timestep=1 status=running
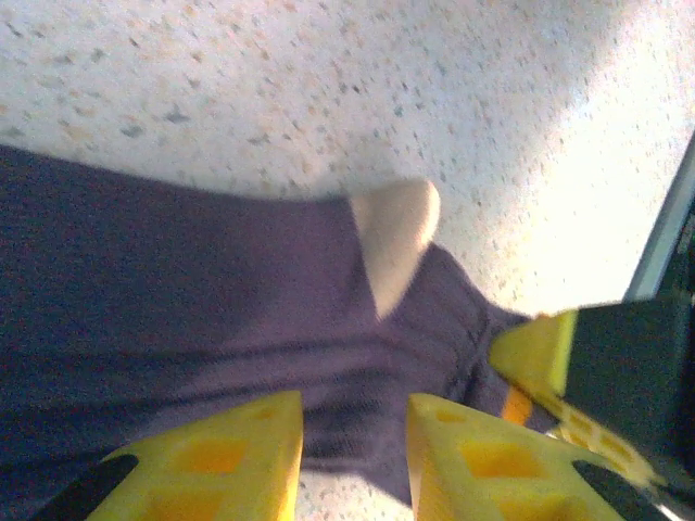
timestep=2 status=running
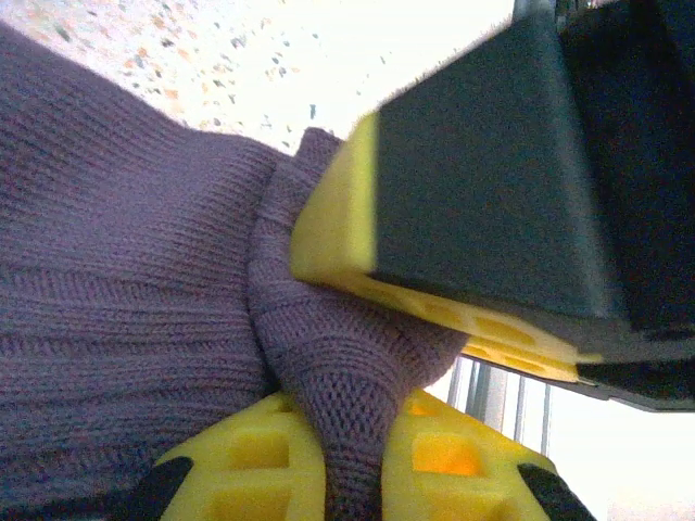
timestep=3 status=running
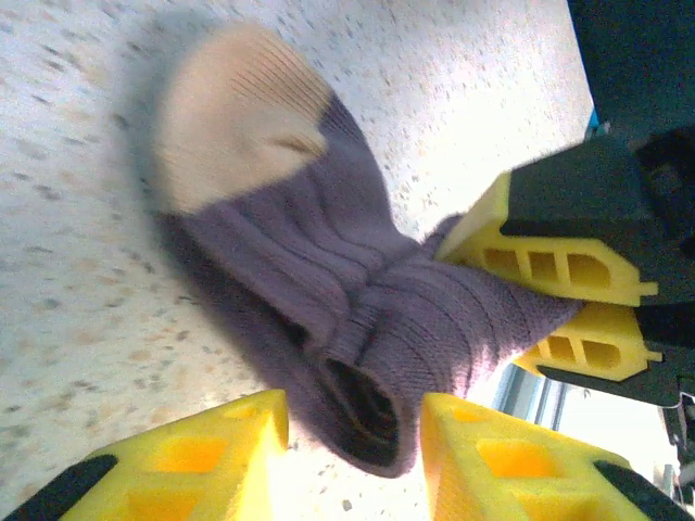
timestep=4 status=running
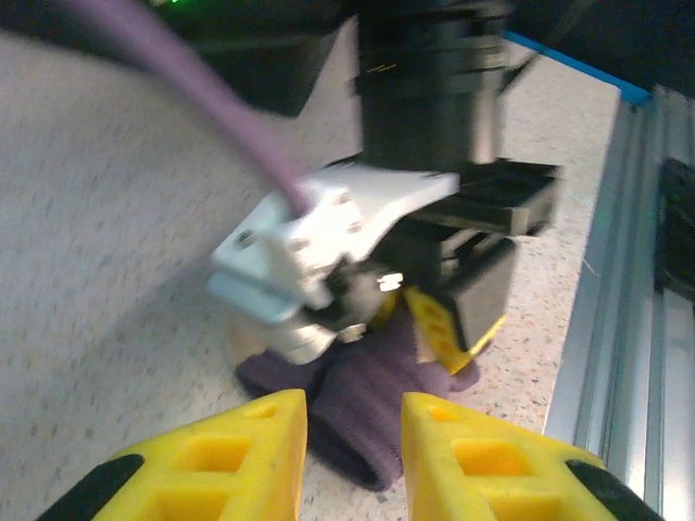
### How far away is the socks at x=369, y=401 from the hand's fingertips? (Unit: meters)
0.085

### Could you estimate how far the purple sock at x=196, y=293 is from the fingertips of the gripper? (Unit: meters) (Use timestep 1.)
0.052

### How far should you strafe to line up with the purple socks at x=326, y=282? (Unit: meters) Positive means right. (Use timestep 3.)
-0.008

